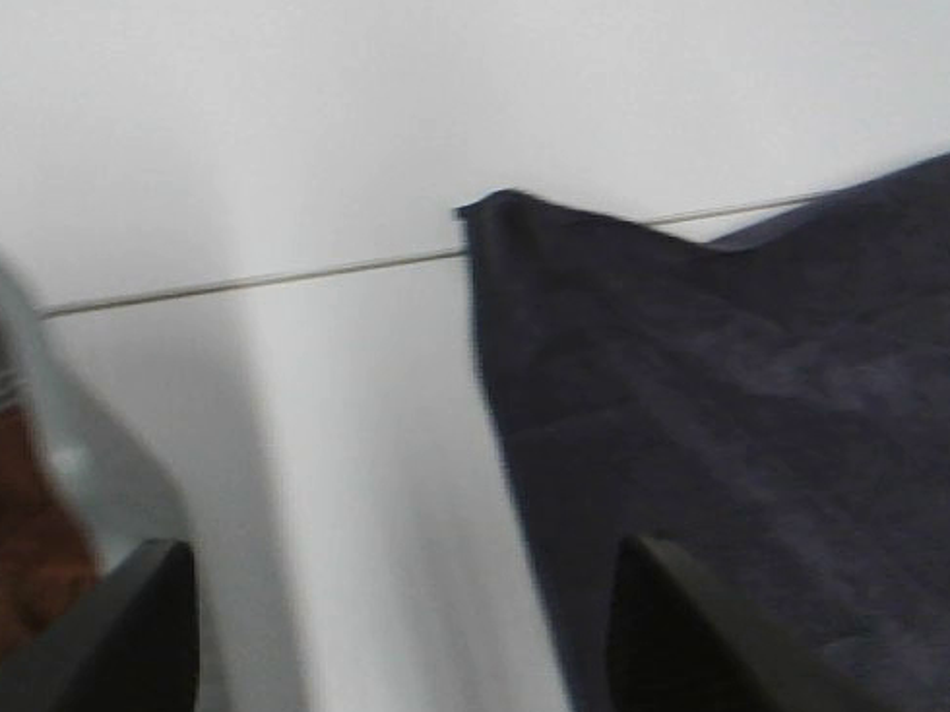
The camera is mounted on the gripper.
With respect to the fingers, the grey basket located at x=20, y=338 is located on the left.
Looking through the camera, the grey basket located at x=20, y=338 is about 8.3 inches away.
